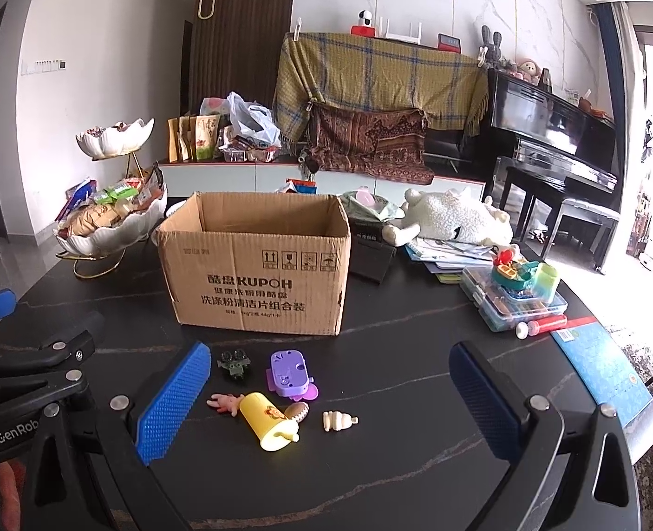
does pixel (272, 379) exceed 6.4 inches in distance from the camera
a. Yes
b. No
a. Yes
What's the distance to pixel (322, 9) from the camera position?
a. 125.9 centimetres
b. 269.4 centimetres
a. 125.9 centimetres
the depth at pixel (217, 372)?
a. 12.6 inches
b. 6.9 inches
a. 12.6 inches
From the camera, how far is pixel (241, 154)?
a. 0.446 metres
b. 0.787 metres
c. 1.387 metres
c. 1.387 metres
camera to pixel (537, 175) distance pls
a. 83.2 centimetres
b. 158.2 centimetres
b. 158.2 centimetres
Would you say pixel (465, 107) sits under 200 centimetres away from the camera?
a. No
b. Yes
b. Yes
